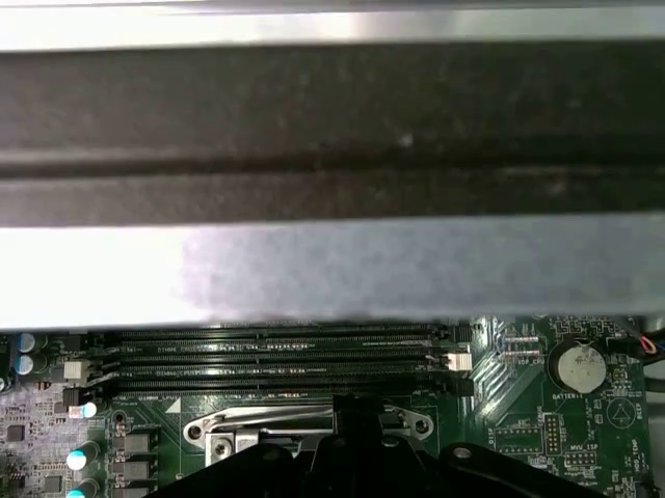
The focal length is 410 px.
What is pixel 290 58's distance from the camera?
0.086 ft

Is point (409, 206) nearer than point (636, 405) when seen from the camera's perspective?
Yes

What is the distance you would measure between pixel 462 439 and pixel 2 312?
17.8cm

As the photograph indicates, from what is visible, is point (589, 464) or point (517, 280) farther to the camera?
point (589, 464)

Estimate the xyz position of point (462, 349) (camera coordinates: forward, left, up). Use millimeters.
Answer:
(159, -51, -37)

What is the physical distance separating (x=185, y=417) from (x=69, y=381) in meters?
0.046

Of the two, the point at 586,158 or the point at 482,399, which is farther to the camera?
the point at 482,399

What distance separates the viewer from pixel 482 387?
0.172 meters

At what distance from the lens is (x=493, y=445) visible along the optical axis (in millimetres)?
170

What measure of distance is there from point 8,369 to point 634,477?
10.47 inches

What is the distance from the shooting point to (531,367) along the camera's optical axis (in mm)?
173

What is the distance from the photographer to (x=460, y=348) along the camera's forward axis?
159 mm

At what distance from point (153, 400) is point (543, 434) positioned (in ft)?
0.539

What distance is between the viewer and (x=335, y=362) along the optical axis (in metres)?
0.171

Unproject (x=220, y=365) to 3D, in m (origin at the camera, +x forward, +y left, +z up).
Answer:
(0.171, 0.047, -0.046)

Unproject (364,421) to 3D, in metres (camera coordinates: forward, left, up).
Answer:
(0.114, -0.009, -0.047)

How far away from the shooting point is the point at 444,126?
0.026 meters

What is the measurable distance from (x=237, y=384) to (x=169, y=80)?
0.160 metres

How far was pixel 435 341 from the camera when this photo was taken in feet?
0.552

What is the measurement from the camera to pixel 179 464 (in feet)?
0.553

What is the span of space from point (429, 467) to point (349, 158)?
0.088 metres
